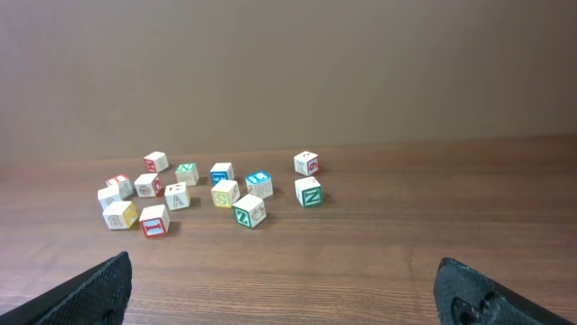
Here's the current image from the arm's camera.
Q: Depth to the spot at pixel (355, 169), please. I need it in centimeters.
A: 53.6 cm
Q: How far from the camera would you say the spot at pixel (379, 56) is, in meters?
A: 0.553 m
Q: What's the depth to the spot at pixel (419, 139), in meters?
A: 0.612 m
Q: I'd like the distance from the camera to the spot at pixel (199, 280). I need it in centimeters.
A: 34.6 cm
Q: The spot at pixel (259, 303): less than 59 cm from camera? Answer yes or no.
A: yes
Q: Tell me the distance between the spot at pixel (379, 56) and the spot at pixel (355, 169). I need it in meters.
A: 0.204 m
